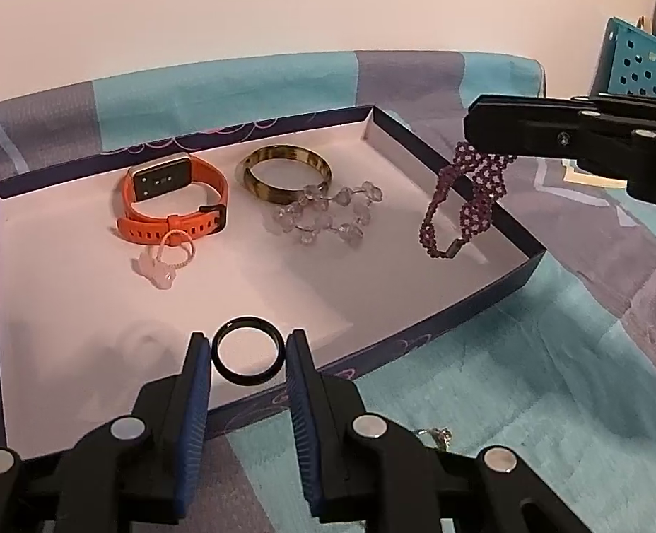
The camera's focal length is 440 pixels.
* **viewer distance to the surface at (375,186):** 31 centimeters
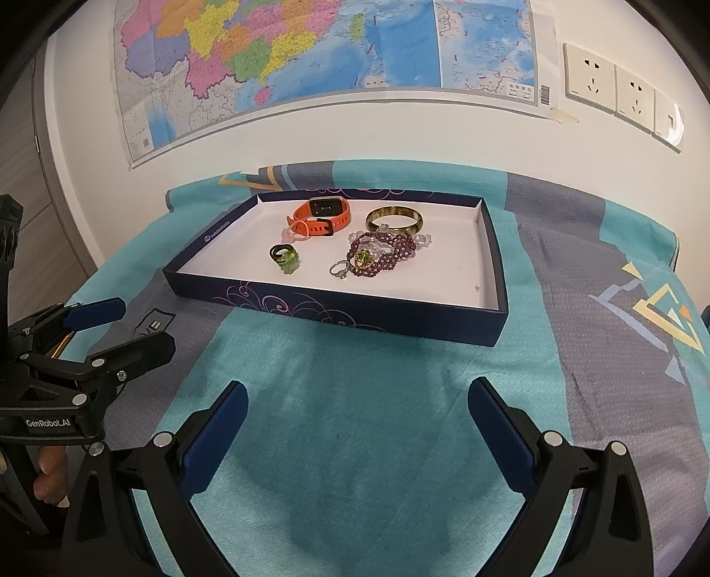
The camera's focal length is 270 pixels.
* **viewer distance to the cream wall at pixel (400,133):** 33 centimeters
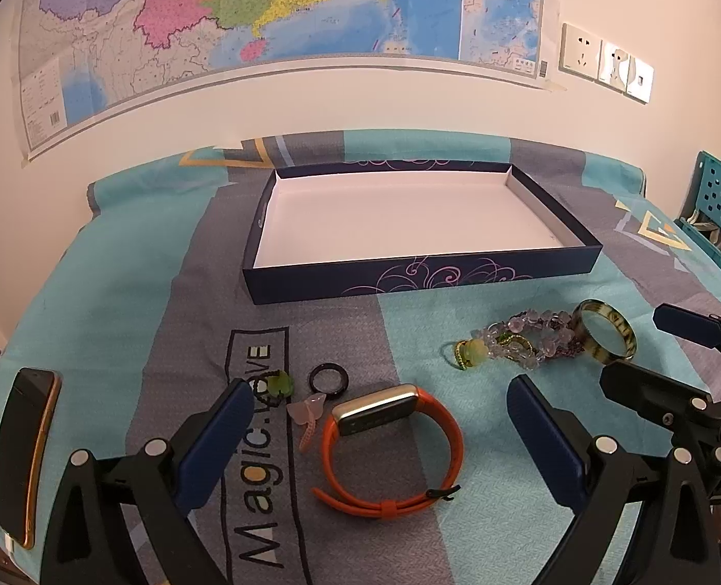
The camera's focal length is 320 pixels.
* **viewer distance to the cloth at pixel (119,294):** 23 centimeters
